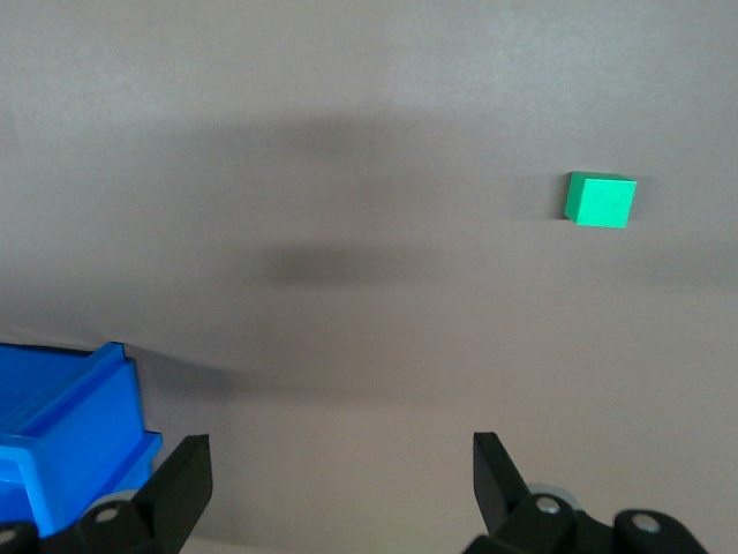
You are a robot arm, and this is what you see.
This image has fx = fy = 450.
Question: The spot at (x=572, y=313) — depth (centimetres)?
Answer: 38.9

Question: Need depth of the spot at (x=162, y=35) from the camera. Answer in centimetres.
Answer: 34.9

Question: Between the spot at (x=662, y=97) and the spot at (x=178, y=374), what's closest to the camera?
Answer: spot at (x=662, y=97)

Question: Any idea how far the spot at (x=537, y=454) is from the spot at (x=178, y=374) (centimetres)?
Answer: 38.1

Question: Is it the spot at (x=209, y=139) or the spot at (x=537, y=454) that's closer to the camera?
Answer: spot at (x=209, y=139)

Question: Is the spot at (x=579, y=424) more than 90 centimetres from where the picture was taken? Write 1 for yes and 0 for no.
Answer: 0

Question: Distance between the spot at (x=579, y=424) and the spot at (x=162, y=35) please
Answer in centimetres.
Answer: 50.1

